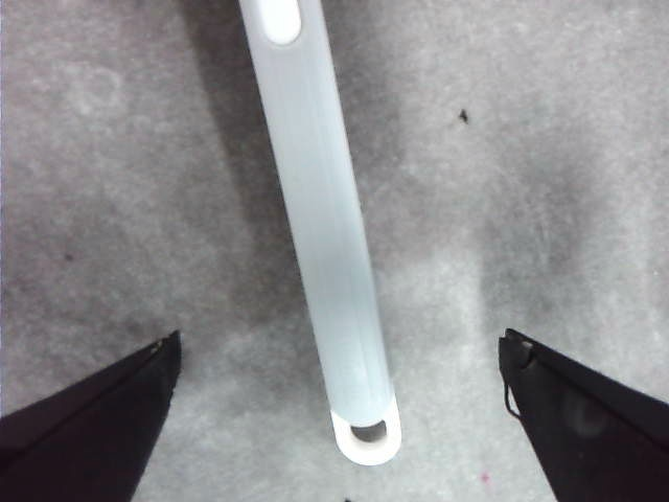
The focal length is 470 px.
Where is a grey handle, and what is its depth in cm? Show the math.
Location: (325, 230)
Edge pixels: (292, 236), (362, 220)
Span in pixels = √((362 - 292)² + (236 - 220)²) = 72 px
Physical span ≈ 1.9 cm
Depth = focal length × physical span / span in pixels = 470 × 1.9 / 72 = 12.4 cm
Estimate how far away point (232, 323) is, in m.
0.14
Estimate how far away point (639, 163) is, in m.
0.14
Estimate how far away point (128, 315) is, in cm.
13.9
